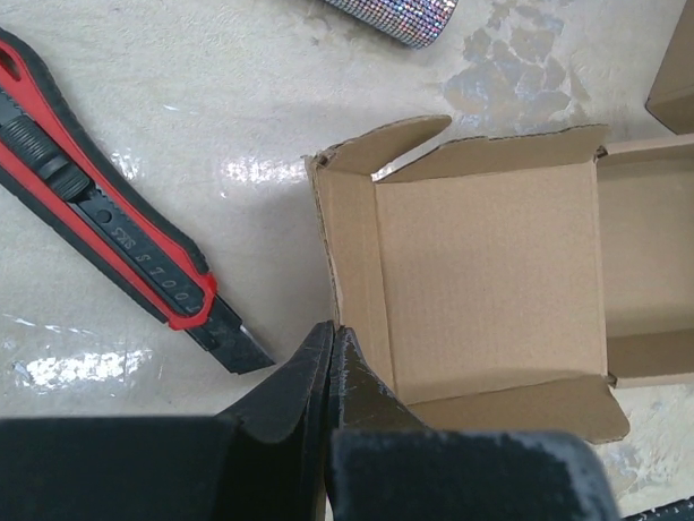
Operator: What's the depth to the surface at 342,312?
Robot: About 5.9 inches.
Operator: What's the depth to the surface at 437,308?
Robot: About 7.6 inches.
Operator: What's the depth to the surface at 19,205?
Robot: About 7.0 inches.
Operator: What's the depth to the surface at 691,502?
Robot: About 11.8 inches.
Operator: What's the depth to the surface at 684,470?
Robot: About 11.7 inches.
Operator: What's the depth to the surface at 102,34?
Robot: About 7.2 inches.
